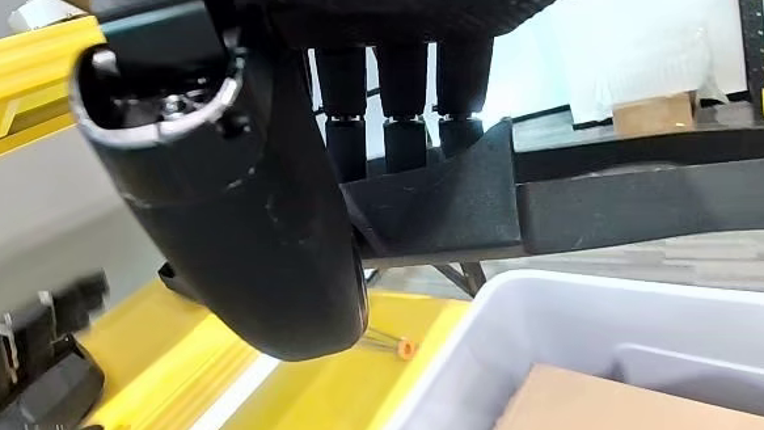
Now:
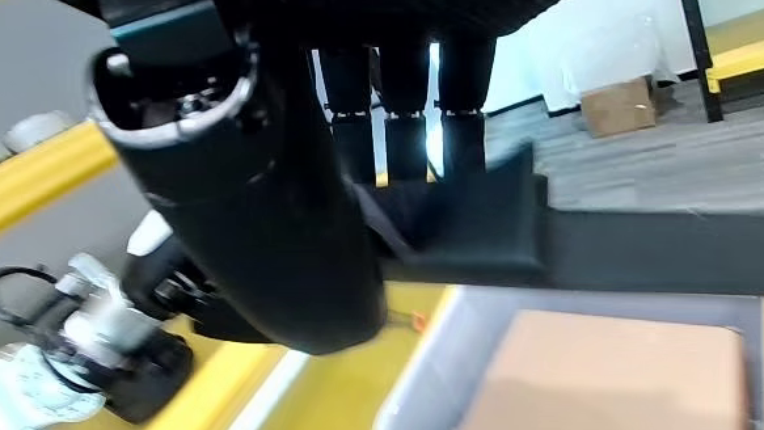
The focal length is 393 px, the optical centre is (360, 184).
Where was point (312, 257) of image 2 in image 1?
on the gripper
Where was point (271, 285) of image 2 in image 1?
on the gripper
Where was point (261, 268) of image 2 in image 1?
on the gripper
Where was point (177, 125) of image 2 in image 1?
moved
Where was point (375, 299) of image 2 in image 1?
on the gripper
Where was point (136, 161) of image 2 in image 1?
on the gripper
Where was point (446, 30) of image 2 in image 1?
on the gripper
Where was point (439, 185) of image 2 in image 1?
moved
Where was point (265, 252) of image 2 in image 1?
on the gripper
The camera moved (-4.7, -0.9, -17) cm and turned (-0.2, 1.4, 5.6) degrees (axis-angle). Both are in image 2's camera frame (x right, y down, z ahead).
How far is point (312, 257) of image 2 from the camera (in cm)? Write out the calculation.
Match in image 1: it moves with the camera, so can't triangulate
Estimated depth ≈ 7.8 cm
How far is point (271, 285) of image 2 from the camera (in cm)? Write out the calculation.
Match in image 1: it moves with the camera, so can't triangulate
Estimated depth ≈ 7.8 cm
